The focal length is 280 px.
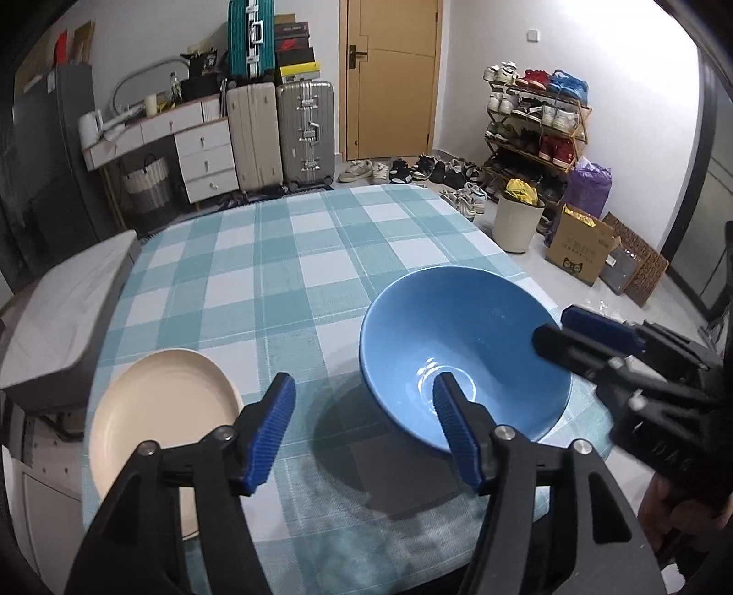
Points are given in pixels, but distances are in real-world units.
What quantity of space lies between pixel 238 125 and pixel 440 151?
6.116ft

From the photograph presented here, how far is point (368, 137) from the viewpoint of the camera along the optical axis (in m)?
2.12

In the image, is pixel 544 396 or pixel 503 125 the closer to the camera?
pixel 544 396

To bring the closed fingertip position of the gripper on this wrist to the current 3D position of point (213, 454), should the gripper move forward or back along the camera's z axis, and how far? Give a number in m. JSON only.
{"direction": "back", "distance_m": 0.068}

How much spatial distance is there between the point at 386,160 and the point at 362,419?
97.64 inches

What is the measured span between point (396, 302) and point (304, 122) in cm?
166.2

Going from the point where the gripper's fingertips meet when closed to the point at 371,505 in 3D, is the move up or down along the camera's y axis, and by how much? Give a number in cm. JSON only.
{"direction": "down", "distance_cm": 12.9}

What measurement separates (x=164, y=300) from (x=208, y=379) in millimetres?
204

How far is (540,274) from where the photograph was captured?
1.15 m

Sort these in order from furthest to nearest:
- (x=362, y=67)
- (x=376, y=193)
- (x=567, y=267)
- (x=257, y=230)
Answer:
(x=362, y=67), (x=567, y=267), (x=376, y=193), (x=257, y=230)

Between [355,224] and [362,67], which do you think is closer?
[355,224]

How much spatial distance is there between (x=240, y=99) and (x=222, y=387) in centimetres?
166.8

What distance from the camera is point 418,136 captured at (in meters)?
2.26

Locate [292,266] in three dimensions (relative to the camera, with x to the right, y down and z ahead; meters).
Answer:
(-0.109, -0.057, 0.407)

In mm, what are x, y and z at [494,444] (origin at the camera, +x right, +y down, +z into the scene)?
(39, 42, 71)

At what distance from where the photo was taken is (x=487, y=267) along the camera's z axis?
42.2 cm

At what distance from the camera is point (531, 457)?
0.06 metres

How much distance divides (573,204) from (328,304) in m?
1.46

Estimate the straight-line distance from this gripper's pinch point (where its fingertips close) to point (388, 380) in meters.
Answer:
0.09

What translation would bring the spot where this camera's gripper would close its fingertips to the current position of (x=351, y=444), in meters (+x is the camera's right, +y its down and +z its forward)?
(-0.012, 0.089, 0.097)

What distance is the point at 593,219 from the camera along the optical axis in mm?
1027

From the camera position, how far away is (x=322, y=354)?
29.7cm

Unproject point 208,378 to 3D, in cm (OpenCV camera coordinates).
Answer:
(-15.2, 7.2, 23.6)

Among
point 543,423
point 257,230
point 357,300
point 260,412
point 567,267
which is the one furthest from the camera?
point 567,267

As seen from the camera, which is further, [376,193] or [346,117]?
[346,117]

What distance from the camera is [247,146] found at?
1390mm

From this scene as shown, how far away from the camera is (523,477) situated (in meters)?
0.06
